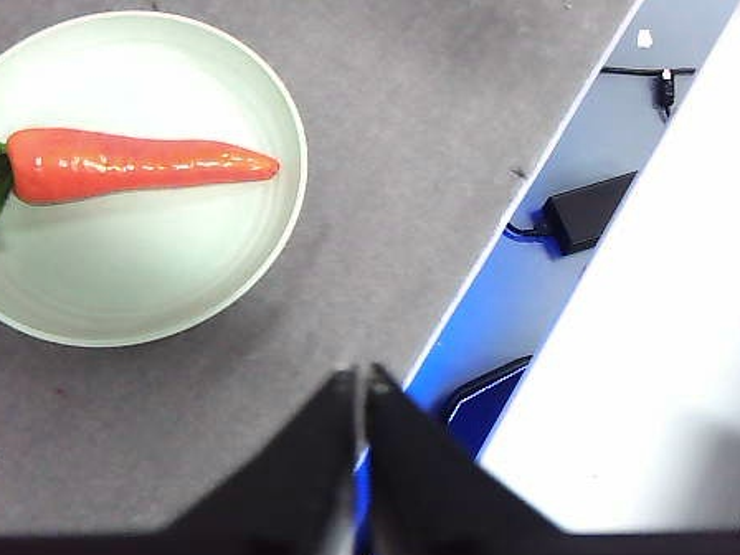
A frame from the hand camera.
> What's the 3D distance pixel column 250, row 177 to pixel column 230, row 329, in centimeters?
Around 8.5 centimeters
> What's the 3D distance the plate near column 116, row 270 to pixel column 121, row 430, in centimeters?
Around 8.5 centimeters
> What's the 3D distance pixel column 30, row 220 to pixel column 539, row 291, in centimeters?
Around 91.3 centimeters
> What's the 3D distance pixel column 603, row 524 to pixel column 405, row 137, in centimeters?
Around 23.3 centimeters
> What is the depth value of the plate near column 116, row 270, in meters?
Around 0.406 meters
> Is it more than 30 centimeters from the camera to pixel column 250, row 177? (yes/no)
Yes
